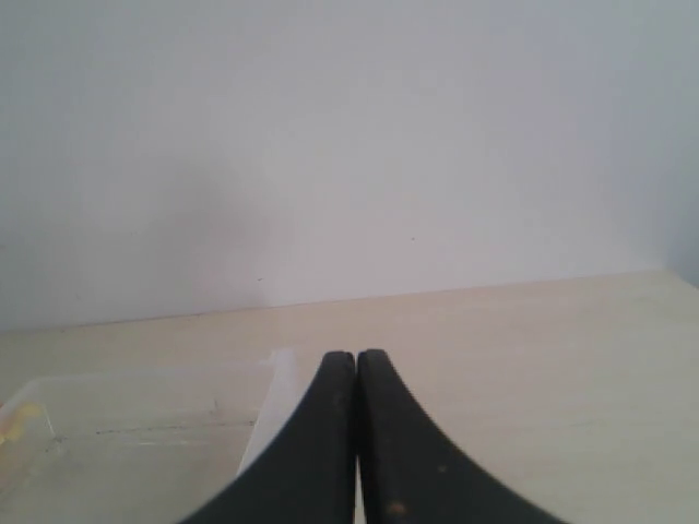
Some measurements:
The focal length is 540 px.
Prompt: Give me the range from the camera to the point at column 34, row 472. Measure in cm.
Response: 45.7 centimetres

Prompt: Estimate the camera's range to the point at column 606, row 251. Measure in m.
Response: 0.699 metres

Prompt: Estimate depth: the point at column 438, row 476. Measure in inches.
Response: 2.8 inches

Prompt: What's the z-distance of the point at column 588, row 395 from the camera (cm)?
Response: 48.9 centimetres

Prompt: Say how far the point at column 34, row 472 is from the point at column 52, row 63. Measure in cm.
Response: 41.9 centimetres

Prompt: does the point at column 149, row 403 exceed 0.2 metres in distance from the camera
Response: yes

